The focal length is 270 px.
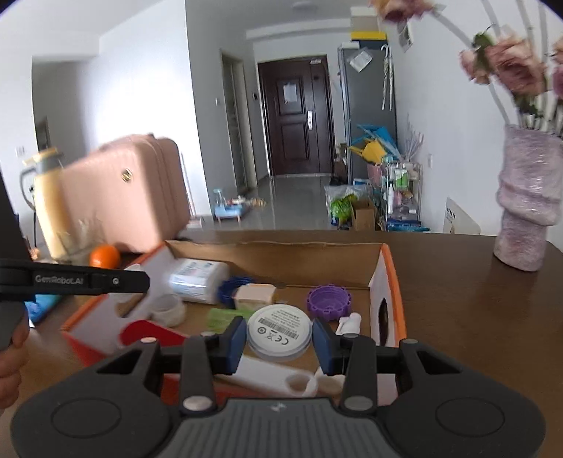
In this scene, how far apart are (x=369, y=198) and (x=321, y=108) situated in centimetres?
253.7

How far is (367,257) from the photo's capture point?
1.102 ft

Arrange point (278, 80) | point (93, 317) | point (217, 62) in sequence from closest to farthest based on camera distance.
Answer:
1. point (93, 317)
2. point (217, 62)
3. point (278, 80)

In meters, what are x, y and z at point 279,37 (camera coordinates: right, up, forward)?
(-0.029, 3.258, 3.805)

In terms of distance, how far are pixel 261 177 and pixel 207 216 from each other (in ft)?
6.070

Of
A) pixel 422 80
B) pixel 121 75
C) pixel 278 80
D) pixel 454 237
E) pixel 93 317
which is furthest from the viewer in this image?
pixel 278 80

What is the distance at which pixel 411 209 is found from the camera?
1842 millimetres

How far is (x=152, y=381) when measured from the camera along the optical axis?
0.066 metres

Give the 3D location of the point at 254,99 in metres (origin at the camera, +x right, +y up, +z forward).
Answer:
(-0.434, 2.163, 4.182)

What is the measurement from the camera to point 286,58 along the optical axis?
400.2 cm

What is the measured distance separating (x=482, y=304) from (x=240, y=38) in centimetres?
452.8

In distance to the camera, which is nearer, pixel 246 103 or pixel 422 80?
pixel 422 80

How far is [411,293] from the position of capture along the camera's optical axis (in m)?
0.336

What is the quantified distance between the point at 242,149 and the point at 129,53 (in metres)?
2.200

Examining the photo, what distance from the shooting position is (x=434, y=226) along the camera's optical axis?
149.7 cm

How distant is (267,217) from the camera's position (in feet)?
9.826

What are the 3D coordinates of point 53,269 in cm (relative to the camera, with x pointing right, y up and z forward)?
(-12.6, -1.8, 11.1)

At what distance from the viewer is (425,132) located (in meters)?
1.580

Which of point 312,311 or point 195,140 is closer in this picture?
point 312,311

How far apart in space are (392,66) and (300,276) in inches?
111.71

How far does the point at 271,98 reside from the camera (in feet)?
14.250

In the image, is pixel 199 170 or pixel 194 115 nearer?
pixel 194 115

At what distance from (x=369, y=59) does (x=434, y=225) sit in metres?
1.935
